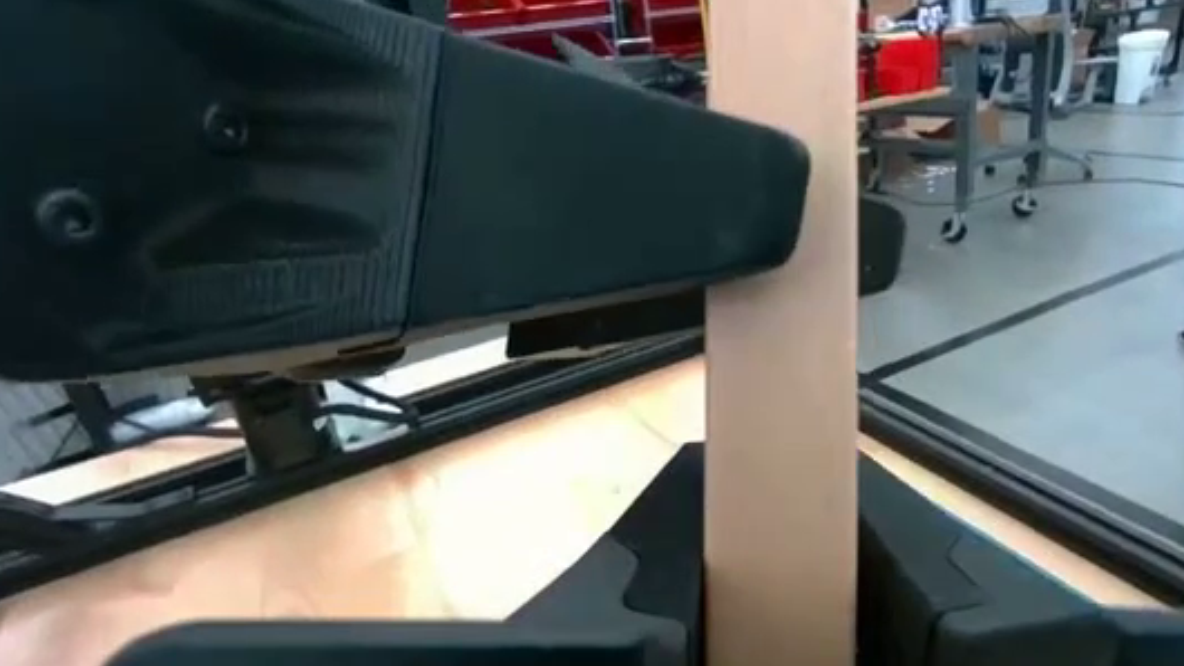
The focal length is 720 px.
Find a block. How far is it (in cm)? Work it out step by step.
Location: (783, 278)
Edge pixels: (707, 344), (856, 344)
Size in the image = 856 - 707 = 149 px
Actual size ~ 1.4 cm
Distance = focal length * actual size / size in the image = 720 * 1.4 / 149 = 6.8 cm
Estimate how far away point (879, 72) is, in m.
2.880
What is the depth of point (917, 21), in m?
3.123
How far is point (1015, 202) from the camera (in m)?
3.719
